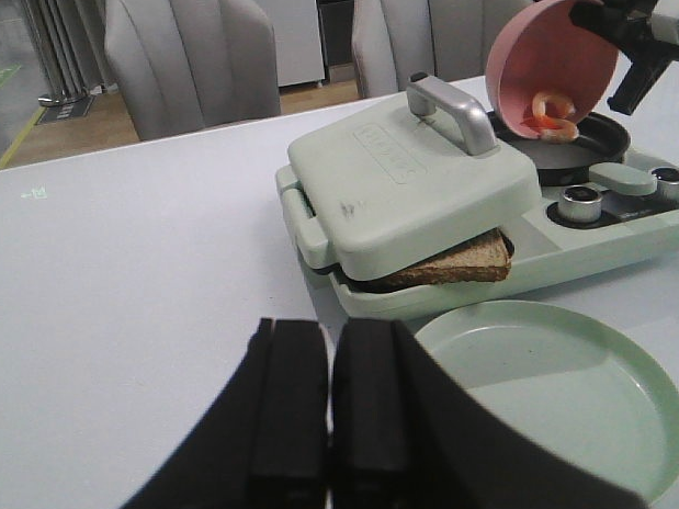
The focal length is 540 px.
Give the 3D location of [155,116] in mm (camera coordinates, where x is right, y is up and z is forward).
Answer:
(-542, 405, 1570)

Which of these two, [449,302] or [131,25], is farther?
[131,25]

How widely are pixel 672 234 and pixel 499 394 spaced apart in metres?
0.207

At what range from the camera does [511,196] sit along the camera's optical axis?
39.4 centimetres

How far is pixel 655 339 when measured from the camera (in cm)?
42.2

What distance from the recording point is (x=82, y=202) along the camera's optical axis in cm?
71.2

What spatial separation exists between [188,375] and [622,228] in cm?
37.2

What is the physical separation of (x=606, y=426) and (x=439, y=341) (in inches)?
4.88

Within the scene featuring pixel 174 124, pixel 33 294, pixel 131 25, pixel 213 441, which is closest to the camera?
pixel 213 441

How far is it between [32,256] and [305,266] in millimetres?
332

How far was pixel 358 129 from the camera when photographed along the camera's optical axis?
540 mm

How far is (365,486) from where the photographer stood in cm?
7.7

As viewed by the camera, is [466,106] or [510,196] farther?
[466,106]

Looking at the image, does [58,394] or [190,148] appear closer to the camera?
[58,394]

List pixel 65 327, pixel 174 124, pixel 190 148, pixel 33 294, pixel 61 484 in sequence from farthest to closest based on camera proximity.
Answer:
pixel 174 124, pixel 190 148, pixel 33 294, pixel 65 327, pixel 61 484

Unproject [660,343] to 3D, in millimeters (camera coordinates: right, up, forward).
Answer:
(244, -68, 417)

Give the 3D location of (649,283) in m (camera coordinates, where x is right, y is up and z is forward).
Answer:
(0.269, -0.025, 0.472)

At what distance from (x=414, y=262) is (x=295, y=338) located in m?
0.302

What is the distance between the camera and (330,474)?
0.284 ft

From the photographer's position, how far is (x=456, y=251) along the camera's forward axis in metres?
0.410

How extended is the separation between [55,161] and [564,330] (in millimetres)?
766

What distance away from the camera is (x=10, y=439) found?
1.332ft

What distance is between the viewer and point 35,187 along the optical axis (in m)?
0.764
